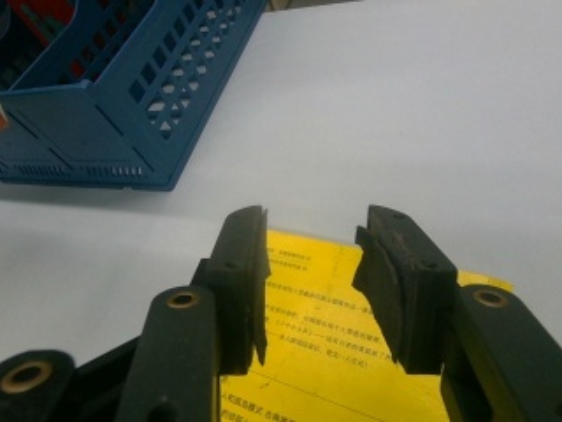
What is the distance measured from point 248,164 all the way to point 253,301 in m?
0.206

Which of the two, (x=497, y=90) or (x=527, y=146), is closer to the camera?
(x=527, y=146)

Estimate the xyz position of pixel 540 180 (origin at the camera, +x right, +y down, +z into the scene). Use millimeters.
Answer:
(136, -16, 200)

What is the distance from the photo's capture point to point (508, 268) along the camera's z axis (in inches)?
7.11

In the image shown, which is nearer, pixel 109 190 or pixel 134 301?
pixel 134 301

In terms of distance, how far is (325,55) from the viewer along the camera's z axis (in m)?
0.316

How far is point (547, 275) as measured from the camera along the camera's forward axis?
0.569 ft

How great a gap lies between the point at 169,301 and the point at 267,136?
0.226m

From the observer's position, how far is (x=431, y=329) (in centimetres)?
7.4

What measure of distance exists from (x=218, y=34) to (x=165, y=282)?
216 millimetres

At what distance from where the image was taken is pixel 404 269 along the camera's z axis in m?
0.076

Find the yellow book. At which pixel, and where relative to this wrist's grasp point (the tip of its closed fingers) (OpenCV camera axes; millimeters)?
(331, 350), offset (13, 54, 53)

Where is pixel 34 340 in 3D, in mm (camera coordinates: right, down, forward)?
(-159, 83, 243)

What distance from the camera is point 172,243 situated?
0.253 metres

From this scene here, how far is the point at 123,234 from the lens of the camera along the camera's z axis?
27.2cm

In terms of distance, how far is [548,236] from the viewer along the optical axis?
0.600 ft

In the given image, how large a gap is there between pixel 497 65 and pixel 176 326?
0.276 metres

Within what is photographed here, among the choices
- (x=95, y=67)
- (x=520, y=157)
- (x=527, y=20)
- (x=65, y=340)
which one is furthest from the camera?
(x=95, y=67)
